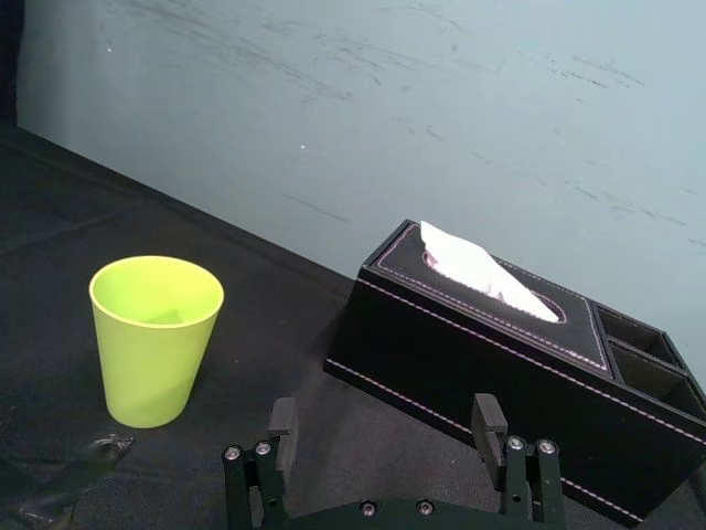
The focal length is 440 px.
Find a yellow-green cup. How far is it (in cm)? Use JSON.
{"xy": [156, 337], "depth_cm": 20.4}
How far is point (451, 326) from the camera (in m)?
0.28
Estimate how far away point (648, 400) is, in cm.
25.3
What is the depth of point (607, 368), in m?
0.27
